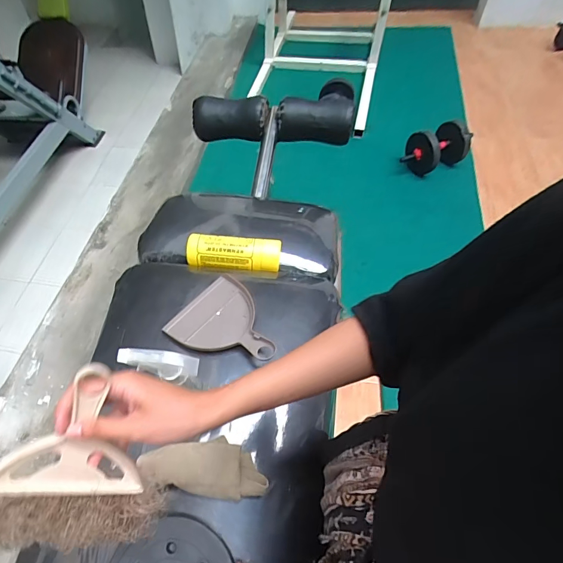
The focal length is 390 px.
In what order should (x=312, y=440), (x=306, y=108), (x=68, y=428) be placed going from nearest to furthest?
(x=68, y=428) → (x=312, y=440) → (x=306, y=108)

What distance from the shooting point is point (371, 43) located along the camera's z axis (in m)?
2.400

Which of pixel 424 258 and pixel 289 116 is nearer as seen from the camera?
pixel 289 116

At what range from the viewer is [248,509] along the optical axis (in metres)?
0.528

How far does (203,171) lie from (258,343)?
100.1 cm

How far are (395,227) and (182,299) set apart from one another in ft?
4.709

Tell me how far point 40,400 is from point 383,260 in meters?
1.599

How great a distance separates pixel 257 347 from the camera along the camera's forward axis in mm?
648

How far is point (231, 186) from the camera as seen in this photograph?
1580mm

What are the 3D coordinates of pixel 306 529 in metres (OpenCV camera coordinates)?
(0.037, 0.380, 0.569)

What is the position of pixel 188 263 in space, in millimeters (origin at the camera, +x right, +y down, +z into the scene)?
(-203, -35, 823)

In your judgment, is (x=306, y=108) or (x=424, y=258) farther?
(x=424, y=258)

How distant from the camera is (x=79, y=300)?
146.0 cm

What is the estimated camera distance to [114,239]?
5.666ft

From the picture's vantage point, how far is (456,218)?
6.584 feet

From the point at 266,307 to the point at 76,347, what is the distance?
97.6 centimetres

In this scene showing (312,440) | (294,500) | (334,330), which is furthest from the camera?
(312,440)

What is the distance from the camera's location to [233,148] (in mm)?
1373

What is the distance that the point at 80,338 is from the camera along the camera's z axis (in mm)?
1368

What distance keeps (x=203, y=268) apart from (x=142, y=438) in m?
0.551

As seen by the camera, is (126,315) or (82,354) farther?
(82,354)

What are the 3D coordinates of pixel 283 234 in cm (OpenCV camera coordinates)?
(-0.1, -10.3, 93.6)

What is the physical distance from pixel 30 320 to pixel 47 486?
1799mm
